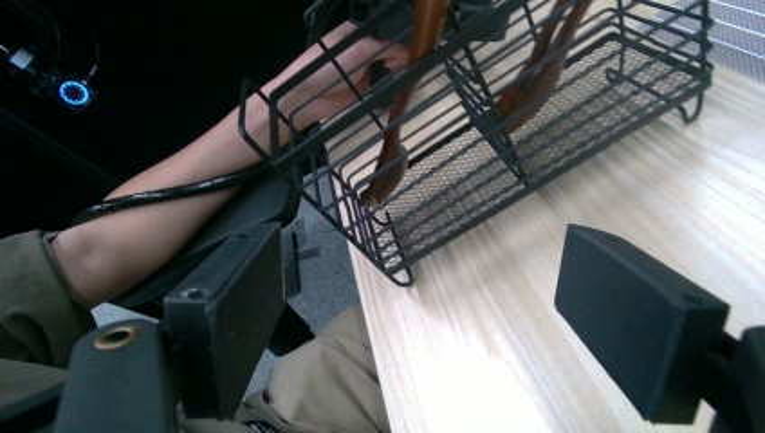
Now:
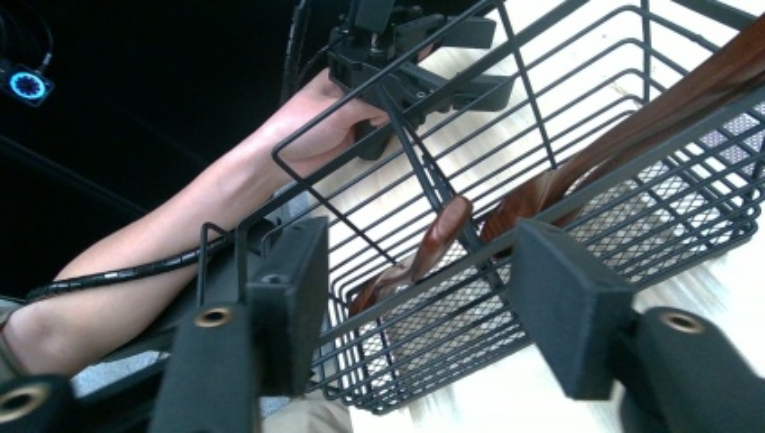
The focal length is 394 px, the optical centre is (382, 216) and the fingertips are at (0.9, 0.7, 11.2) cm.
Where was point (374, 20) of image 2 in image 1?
out of view
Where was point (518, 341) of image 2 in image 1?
[516, 194]
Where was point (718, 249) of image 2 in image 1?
[675, 102]
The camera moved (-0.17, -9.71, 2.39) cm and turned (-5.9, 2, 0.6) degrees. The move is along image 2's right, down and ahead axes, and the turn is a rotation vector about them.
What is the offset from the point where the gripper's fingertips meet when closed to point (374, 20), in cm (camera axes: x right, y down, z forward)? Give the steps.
In image 1: out of view, so can't triangulate
Estimated depth ≈ 26.1 cm
Right of the camera = (x - centre x) × depth / focal length = (374 - 382) × 26.1 / 394 = -0.5 cm
Down from the camera = (y - centre y) × depth / focal length = (20 - 216) × 26.1 / 394 = -13.0 cm
From the fingertips = (right, down, depth) - fingertips = (-0.5, -13.0, 26.1) - (0.9, 0.7, 11.2) = (-1.4, -13.7, 14.9) cm
Would closing now pinch that exact spot? no
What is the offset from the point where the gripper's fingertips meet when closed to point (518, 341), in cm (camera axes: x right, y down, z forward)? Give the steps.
In image 1: (516, 194)
Lens distortion: small
Without the rotation = (516, 194) rotated by (5.9, -2, -0.6) degrees = (502, 152)
Disparity in y = 152 - 341 = -189 px
Pixels from centre = 152 - 216 = -64 px
Depth = (focal length × move down - pixels from centre × move ahead) / disparity = (394 × (-9.71) - (-64) × 2.39) / (-189) = (-3825.74 - (-152.96)) / (-189) = -3672.78 / (-189) = 19.4 cm
Right of the camera = (x - centre x) × depth / focal length = (518 - 382) × 19.4 / 394 = 6.7 cm
Down from the camera = (y - centre y) × depth / focal length = (341 - 216) × 19.4 / 394 = 6.2 cm
From the fingertips = (right, down, depth) - fingertips = (6.7, 6.2, 19.4) - (0.9, 0.7, 11.2) = (5.8, 5.5, 8.2) cm
Would closing now pinch that exact spot? no
